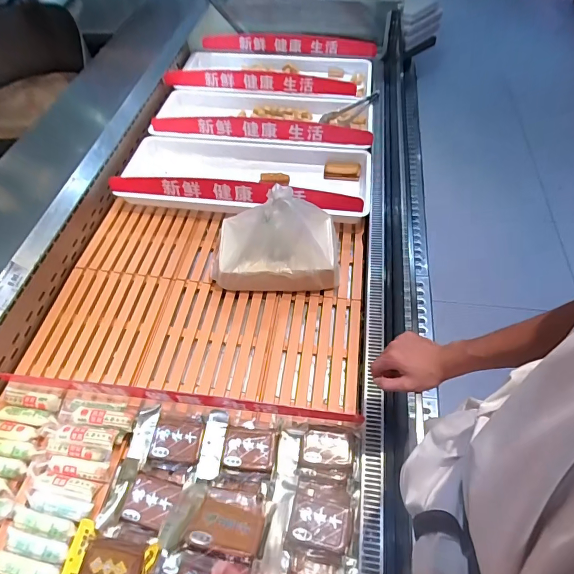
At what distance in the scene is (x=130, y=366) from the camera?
935 mm

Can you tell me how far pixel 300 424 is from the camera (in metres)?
0.775

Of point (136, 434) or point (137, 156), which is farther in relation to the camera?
point (137, 156)

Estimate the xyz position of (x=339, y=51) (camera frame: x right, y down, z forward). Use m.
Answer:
(0.221, -0.987, 1.606)

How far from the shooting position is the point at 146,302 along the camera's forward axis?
102.6cm

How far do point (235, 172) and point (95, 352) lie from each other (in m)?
0.741

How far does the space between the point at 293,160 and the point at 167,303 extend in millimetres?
649

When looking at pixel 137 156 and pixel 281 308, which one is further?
pixel 137 156

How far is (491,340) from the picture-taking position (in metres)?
0.543

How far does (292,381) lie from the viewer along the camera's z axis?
906 mm

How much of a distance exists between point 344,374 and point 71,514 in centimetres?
61.3

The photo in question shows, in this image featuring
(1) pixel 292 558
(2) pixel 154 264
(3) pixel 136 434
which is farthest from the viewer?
(2) pixel 154 264

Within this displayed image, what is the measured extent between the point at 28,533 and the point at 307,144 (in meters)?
1.214

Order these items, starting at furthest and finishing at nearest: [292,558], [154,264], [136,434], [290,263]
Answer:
[154,264]
[290,263]
[136,434]
[292,558]

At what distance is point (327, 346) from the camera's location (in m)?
0.952

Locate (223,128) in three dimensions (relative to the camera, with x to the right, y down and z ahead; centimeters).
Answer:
(-21.5, -53.3, 128.8)

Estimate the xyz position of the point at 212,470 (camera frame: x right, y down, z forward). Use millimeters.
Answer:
(-144, 354, 739)

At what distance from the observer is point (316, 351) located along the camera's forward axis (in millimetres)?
946

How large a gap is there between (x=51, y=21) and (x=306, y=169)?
0.976 m

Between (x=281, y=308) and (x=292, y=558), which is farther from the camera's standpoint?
(x=281, y=308)

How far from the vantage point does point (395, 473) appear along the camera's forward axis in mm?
716

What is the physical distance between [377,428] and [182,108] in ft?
4.621

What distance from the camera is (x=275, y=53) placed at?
1.625 meters
